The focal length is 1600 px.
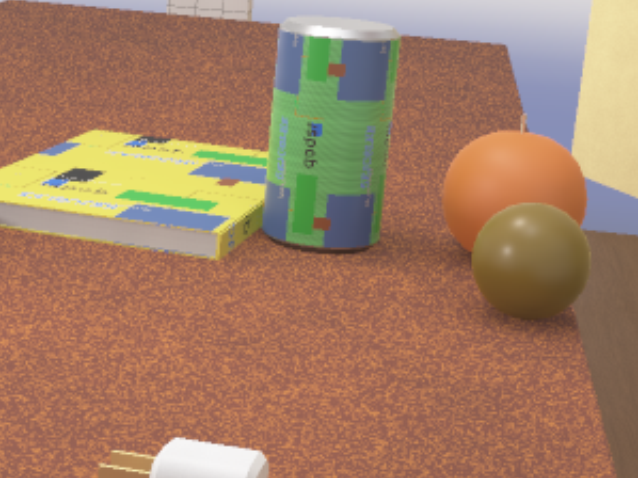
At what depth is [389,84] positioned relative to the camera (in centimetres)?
86.7

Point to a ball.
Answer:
(532,261)

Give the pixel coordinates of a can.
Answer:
(329, 133)

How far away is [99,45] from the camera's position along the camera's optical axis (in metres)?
1.618

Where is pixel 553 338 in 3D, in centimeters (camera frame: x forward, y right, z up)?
(76.2, 11.0, -4.7)

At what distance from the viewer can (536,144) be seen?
34.11 inches

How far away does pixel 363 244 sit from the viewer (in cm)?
88.1

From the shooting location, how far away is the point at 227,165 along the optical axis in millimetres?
1012

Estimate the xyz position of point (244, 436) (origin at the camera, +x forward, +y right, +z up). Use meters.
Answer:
(0.598, -0.028, -0.074)

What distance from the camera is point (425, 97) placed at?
146.8 centimetres

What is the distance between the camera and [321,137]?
2.811ft

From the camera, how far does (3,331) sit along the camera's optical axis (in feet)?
2.268
